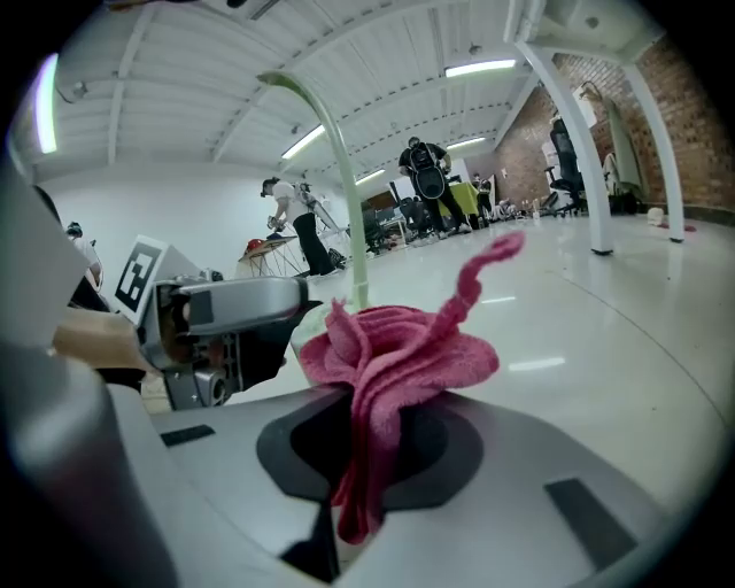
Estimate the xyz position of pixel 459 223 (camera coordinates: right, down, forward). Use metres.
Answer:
(1.217, -1.011, 2.182)

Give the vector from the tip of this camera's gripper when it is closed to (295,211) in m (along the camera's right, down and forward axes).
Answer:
(-0.918, -1.062, 1.771)

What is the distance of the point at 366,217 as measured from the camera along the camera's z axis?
3256mm

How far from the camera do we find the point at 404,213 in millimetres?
4026

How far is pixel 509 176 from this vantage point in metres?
3.506

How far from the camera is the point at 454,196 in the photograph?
2163mm

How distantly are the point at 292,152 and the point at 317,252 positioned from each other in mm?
2408

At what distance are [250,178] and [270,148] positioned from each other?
0.723 meters

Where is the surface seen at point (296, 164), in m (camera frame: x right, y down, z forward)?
(-1.892, -3.271, 3.544)

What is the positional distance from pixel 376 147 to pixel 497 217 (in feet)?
11.648

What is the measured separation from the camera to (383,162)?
188.19 inches

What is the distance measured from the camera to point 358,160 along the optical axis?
14.045ft

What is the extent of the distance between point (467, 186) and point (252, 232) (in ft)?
12.002

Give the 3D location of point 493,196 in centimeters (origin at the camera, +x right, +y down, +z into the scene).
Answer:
(405.5, -332.7, 470.8)

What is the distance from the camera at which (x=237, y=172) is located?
2.456 m

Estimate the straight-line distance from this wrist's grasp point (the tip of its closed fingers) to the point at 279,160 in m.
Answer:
4.767

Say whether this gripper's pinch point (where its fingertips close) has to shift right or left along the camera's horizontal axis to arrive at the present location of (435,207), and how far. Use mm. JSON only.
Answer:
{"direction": "right", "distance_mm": 885}

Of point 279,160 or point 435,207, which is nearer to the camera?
point 435,207

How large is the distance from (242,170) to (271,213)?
1.090m

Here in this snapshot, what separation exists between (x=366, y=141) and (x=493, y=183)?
13.825 ft

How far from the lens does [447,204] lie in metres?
2.098

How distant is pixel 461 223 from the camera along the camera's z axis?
2.178 metres
